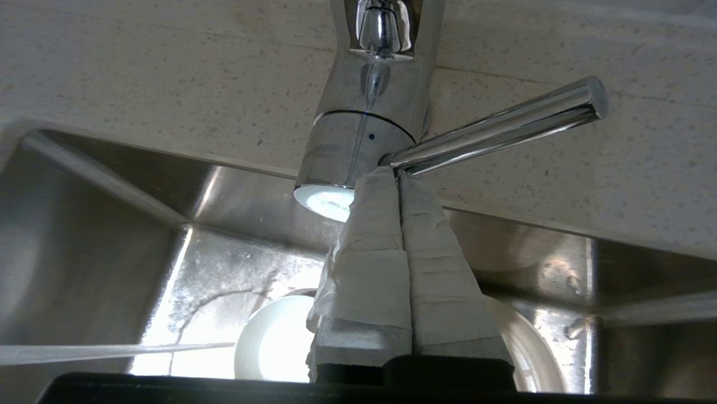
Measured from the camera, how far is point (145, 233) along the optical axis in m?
0.324

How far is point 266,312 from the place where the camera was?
0.338m

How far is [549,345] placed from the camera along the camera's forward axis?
0.310 m

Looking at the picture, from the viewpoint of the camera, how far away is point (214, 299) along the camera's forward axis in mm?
355

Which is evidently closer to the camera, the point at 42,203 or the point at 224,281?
the point at 42,203

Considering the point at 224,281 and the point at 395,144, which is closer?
the point at 395,144

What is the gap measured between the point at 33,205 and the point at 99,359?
0.159 m

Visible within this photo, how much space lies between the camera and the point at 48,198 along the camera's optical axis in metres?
0.238

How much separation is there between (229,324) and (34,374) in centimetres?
14.1

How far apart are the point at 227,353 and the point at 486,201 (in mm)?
275

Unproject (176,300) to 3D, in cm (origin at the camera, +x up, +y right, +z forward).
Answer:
(-9.6, -18.3, 35.7)

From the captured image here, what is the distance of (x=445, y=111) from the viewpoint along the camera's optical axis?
0.229 m

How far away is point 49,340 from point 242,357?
0.471 ft

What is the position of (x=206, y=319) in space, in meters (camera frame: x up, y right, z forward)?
(-0.113, -0.149, 0.349)

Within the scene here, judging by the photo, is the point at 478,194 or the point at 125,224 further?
the point at 125,224

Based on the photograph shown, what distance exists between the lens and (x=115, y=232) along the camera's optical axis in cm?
29.5

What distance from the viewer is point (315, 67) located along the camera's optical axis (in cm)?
21.9

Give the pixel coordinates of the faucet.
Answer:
(364,128)
